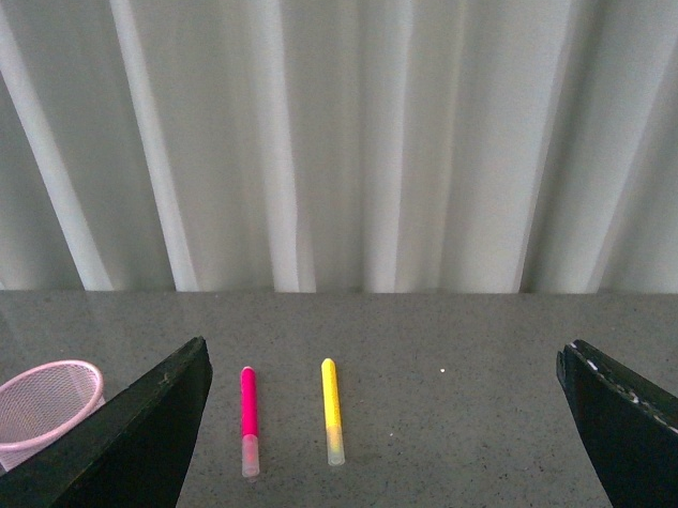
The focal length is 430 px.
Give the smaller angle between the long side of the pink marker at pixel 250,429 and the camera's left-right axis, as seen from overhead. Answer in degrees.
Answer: 79
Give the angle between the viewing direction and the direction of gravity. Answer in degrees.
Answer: 62
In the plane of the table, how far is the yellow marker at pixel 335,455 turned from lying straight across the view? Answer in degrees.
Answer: 85
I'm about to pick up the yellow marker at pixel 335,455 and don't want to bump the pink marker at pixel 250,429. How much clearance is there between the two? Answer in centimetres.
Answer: 6.6
